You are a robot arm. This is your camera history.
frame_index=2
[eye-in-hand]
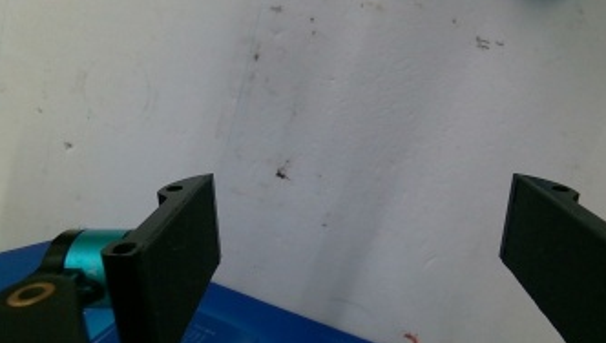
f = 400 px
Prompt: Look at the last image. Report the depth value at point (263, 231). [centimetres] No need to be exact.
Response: 26

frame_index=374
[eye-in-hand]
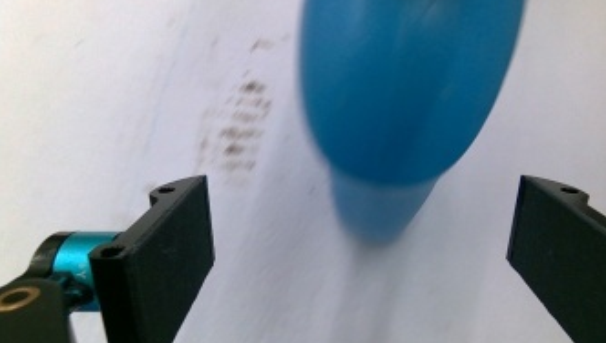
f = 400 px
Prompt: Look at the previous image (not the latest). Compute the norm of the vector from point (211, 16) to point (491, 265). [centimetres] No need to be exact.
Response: 24

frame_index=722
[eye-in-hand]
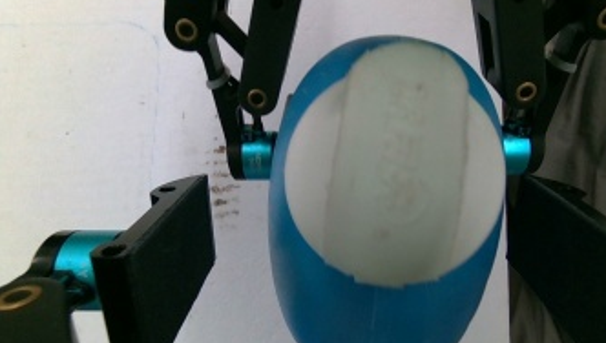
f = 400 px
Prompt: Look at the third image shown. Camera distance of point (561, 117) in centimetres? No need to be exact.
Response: 35

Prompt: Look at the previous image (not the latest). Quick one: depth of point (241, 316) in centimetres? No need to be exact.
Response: 23

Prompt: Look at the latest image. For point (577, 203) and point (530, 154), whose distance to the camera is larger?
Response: point (530, 154)

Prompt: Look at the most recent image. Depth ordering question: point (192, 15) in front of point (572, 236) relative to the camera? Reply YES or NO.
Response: NO

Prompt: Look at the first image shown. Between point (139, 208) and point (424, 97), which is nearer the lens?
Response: point (424, 97)

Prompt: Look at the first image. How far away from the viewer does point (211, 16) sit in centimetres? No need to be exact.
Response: 26

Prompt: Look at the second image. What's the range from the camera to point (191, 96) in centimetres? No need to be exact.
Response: 28

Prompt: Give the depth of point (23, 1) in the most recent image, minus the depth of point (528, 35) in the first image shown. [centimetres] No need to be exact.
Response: 16

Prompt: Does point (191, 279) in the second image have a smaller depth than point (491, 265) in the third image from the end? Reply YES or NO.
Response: YES

